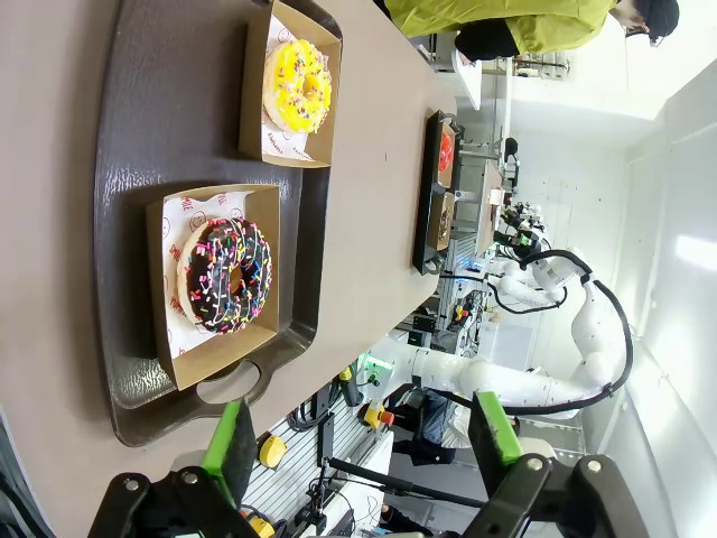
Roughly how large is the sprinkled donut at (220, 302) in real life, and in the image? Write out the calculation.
Real size ~ 8.8 cm
Edge pixels: (224, 219), (224, 332)
Size in pixels = 332 - 219 = 113 px
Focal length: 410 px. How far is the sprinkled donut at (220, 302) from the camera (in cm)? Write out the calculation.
Depth = focal length * real size / size in pixels = 410 * 8.8 / 113 = 31.9 cm
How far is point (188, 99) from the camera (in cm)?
27.4
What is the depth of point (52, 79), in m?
0.171
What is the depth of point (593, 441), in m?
3.853
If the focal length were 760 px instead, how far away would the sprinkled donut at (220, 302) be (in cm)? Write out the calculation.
Depth = focal length * real size / size in pixels = 760 * 8.8 / 113 = 59.2 cm
